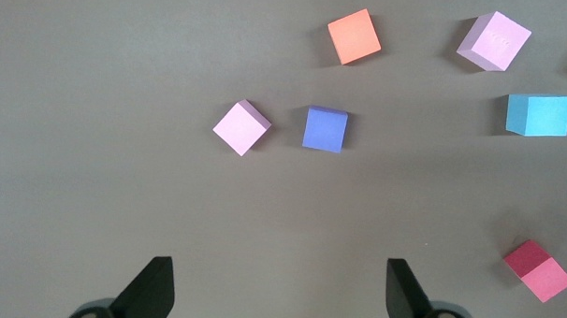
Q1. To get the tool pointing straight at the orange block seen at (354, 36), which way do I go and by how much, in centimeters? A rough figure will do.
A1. 9 cm right and 18 cm up.

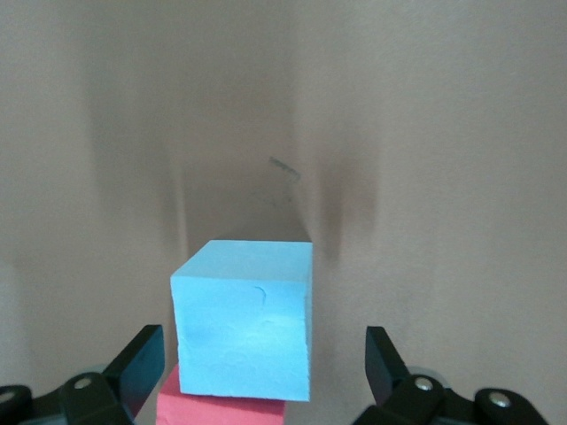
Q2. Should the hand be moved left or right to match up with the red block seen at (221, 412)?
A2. Confirmed: left.

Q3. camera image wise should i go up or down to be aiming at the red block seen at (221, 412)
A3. Shift down.

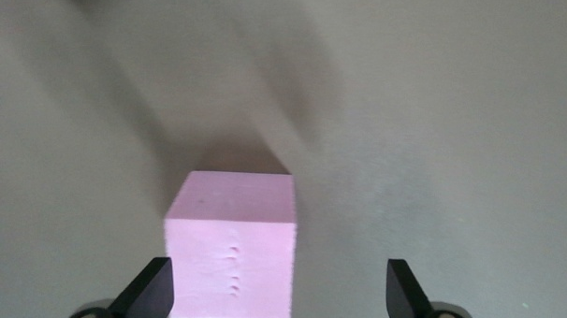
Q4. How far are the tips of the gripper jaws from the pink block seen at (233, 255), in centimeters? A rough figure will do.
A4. About 3 cm.

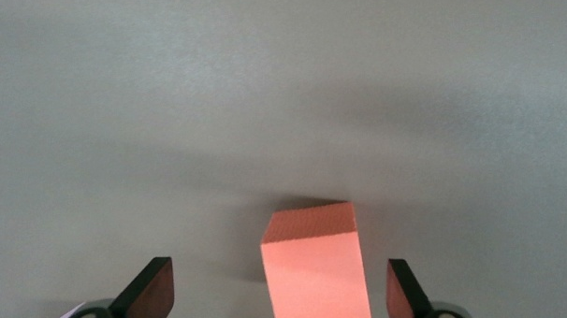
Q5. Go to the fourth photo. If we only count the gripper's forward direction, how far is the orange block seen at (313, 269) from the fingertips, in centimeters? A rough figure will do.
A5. Roughly 5 cm ahead of the tips.

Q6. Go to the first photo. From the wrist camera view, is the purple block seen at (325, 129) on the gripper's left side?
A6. no

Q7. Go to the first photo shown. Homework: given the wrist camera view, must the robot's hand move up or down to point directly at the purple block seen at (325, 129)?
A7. Up, in the image.

